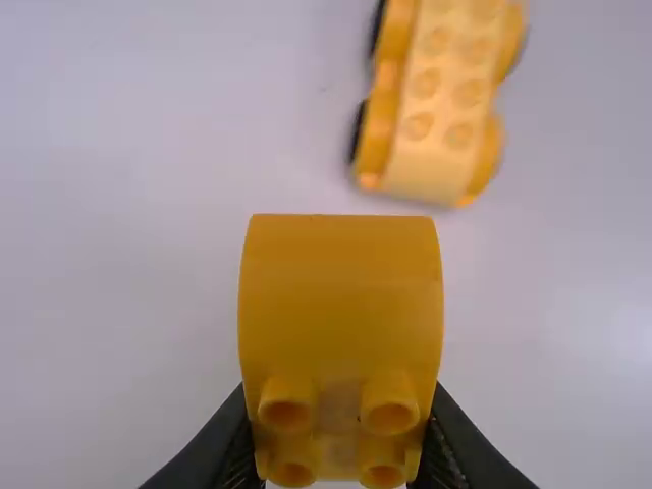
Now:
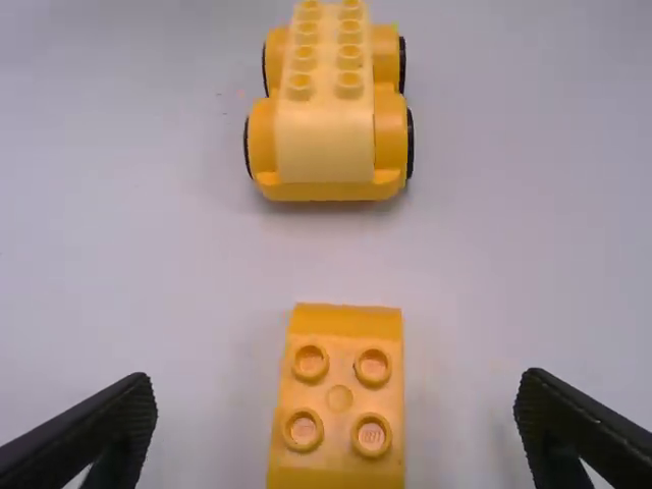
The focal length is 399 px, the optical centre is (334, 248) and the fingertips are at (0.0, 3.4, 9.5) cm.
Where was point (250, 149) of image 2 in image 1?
[359, 155]
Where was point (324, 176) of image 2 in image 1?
[417, 195]
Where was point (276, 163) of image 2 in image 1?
[382, 176]
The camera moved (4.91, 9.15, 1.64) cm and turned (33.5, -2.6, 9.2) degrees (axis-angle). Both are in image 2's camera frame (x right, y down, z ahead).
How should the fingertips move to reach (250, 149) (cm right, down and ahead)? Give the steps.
In image 1: (359, 155)
Lens distortion: small
Corrected for the turn = (359, 155) rotated by (-33.5, 2.6, -9.2) degrees = (383, 391)
Shift in y = 391 − 149 = 242 px
Pixels from centre = 391 − 248 = 143 px
Depth = (focal length × move down − pixels from centre × move ahead) ÷ shift = (399 × 9.15 − 143 × 1.64) ÷ 242 = (3650.85 − 234.52) ÷ 242 = 3416.33 ÷ 242 = 14.1 cm
Right of the camera = (x − centre x) × depth ÷ focal length = (250 − 334) × 14.1 ÷ 399 = -3.0 cm
Down from the camera = (y − centre y) × depth ÷ focal length = (149 − 248) × 14.1 ÷ 399 = -3.5 cm
From the fingertips = (right, down, depth) − fingertips = (-3.0, -3.5, 14.1) − (0.0, 3.4, 9.5) = (-3.0, -6.9, 4.6) cm
Would the fingertips close on that exact spot? no
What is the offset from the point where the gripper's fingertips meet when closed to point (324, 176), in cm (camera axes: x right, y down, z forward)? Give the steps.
In image 1: (417, 195)
Lens distortion: small
Corrected for the turn = (417, 195) rotated by (-33.5, 2.6, -9.2) degrees = (455, 425)
Shift in y = 425 − 176 = 249 px
Pixels from centre = 425 − 248 = 177 px
Depth = (focal length × move down − pixels from centre × move ahead) ÷ shift = (399 × 9.15 − 177 × 1.64) ÷ 249 = (3650.85 − 290.28) ÷ 249 = 3360.57 ÷ 249 = 13.5 cm
Right of the camera = (x − centre x) × depth ÷ focal length = (324 − 334) × 13.5 ÷ 399 = -0.3 cm
Down from the camera = (y − centre y) × depth ÷ focal length = (176 − 248) × 13.5 ÷ 399 = -2.4 cm
From the fingertips = (right, down, depth) − fingertips = (-0.3, -2.4, 13.5) − (0.0, 3.4, 9.5) = (-0.3, -5.8, 4.0) cm
Would the fingertips close on that exact spot? no
